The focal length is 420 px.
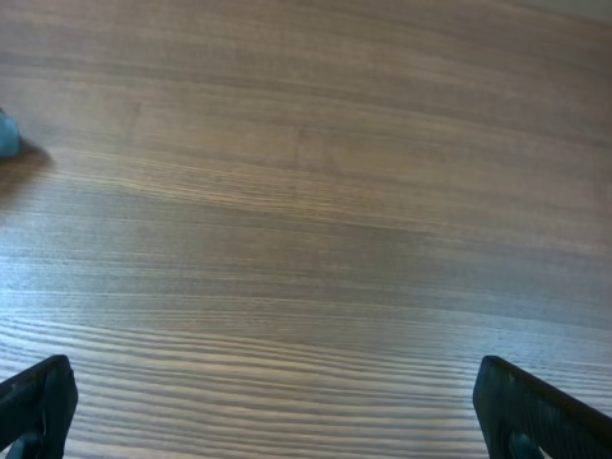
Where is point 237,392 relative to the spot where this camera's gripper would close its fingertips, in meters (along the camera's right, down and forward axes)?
(-0.048, 0.097, 0.233)

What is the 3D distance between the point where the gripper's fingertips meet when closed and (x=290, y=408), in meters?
0.264

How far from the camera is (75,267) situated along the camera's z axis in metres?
0.329

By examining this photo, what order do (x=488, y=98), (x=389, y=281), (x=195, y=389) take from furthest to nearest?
(x=488, y=98)
(x=389, y=281)
(x=195, y=389)

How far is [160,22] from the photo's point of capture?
1.455 feet

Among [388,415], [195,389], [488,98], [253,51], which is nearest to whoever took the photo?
[195,389]

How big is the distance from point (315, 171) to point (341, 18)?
22.4 cm

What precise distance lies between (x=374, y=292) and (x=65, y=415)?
325 millimetres

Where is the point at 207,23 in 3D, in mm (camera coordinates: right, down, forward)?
(-112, -232, 458)

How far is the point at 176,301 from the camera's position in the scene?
341 millimetres

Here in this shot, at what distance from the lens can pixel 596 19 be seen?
64.6 cm

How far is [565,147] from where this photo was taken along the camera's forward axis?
529mm

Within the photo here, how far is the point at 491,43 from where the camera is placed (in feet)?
1.858

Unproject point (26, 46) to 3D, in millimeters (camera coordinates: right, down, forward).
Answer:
(-279, -183, 391)

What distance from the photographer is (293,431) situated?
1.079 ft

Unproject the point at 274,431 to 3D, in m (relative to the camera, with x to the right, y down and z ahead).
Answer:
(-0.025, 0.160, 0.325)

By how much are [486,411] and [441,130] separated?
437 mm

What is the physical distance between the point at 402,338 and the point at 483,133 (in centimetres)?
27.4

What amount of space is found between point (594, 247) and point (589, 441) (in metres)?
0.502

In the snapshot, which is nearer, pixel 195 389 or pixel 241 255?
pixel 195 389

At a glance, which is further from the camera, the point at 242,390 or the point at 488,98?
the point at 488,98

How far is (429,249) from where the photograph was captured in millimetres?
424

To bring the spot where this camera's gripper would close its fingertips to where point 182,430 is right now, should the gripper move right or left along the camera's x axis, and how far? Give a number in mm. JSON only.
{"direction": "left", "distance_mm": 87}

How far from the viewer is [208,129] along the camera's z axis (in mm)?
409

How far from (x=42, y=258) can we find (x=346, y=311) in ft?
0.862

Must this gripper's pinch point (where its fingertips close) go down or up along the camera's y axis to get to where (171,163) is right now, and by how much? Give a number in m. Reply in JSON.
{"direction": "up", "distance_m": 0.096}

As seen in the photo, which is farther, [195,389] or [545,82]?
[545,82]
